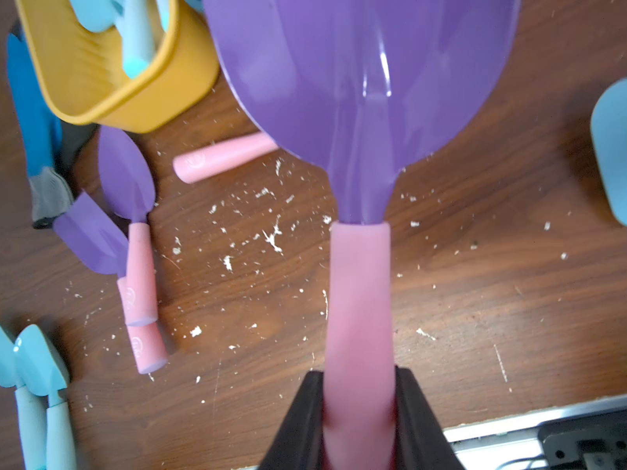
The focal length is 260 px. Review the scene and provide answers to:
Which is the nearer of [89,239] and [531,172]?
[531,172]

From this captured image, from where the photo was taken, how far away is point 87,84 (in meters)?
0.311

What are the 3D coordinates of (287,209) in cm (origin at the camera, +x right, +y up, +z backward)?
(-2.5, 2.5, -28.1)

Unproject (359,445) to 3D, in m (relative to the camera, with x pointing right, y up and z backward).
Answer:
(0.012, -0.051, -0.067)

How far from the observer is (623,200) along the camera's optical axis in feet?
0.532

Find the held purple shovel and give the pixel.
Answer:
(360, 81)

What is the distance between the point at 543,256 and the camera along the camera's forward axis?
0.188 meters

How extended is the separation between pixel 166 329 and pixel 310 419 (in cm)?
33.3

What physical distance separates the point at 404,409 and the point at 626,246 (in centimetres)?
23.1

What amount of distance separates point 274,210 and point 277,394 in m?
0.180

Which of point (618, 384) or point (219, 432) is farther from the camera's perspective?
point (219, 432)

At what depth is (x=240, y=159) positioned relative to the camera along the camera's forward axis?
28.0 centimetres

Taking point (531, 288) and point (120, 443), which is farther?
point (120, 443)

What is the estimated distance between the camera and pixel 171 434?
0.339 meters

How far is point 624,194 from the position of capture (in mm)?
162

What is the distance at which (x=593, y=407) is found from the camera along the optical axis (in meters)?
0.173

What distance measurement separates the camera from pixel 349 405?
0.069 m

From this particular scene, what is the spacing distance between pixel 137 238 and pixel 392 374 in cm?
34.3
